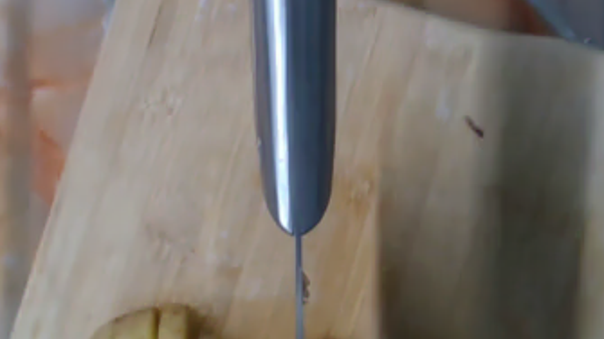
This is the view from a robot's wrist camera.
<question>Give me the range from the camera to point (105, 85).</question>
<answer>315 millimeters</answer>
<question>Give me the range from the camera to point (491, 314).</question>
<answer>309 millimeters</answer>
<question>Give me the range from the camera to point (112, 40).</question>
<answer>314 millimeters</answer>
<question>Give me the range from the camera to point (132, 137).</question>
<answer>315 millimeters</answer>
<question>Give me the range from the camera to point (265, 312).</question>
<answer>313 millimeters</answer>
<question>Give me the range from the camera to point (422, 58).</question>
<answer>308 millimeters</answer>
